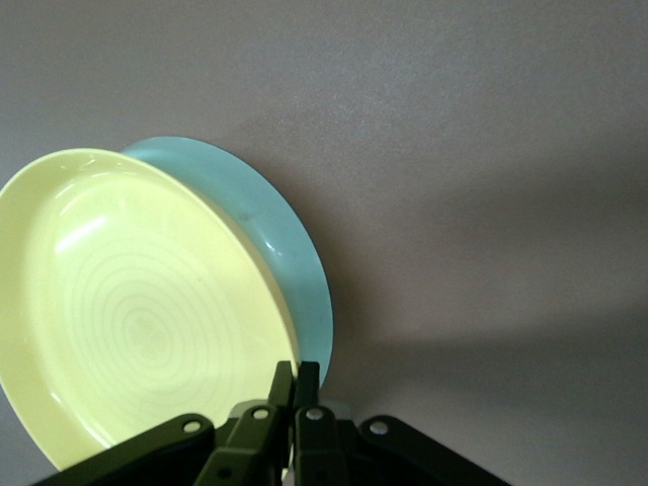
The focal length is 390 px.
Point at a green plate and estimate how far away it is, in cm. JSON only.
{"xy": [274, 244], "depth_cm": 18.0}
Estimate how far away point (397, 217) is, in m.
0.17
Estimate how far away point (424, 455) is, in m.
0.10
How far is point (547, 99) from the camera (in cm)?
13.7
